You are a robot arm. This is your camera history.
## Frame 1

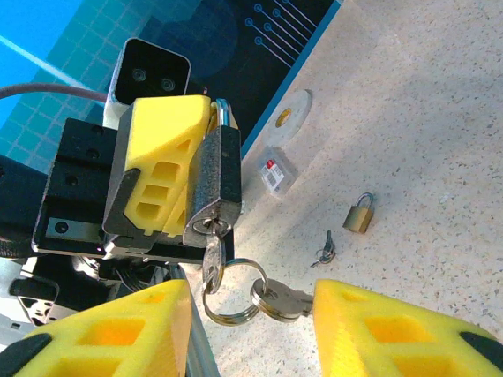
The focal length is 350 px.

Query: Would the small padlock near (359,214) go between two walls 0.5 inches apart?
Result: No.
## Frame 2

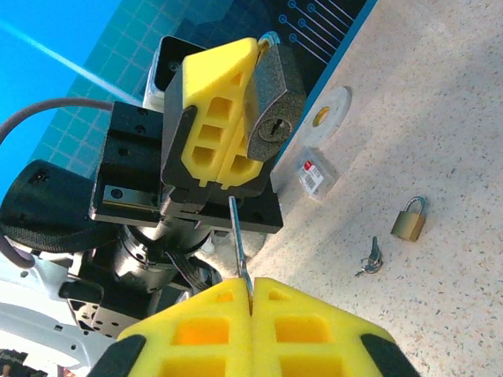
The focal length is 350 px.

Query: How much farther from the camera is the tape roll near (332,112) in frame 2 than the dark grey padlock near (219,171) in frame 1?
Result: 18.1 inches.
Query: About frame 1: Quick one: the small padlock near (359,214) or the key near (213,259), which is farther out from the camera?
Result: The small padlock.
